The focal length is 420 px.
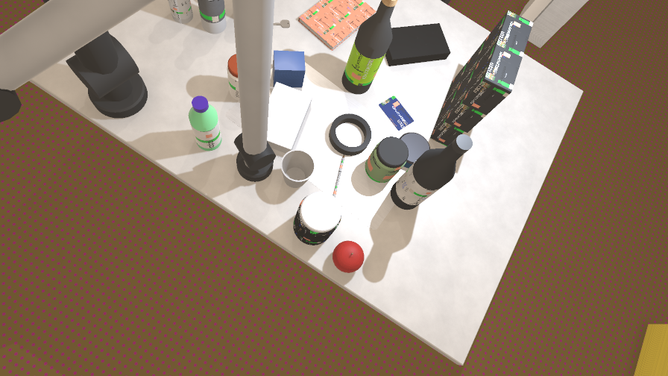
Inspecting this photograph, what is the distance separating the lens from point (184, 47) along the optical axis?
1019 millimetres

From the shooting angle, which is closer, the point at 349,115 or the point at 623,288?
the point at 349,115

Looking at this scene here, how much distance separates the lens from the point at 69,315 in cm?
156.4

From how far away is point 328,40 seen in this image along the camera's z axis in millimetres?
1082

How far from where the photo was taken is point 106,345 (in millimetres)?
1555

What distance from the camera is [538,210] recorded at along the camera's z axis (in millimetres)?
2064

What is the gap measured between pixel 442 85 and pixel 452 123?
0.196 metres

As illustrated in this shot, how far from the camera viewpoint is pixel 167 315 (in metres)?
1.622

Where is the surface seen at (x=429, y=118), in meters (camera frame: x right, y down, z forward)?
(0.246, -0.180, 1.079)

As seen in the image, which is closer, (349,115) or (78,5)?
(78,5)

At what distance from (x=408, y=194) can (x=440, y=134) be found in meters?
0.214

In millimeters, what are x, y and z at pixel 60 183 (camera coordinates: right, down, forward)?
(-1121, -17, 1707)

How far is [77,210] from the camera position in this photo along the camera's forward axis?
1686 millimetres

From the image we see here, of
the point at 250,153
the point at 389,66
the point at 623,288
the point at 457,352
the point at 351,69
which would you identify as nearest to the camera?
the point at 250,153

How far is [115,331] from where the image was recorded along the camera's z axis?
157.4 cm

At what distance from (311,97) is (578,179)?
69.68 inches

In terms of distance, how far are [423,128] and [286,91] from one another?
359 mm

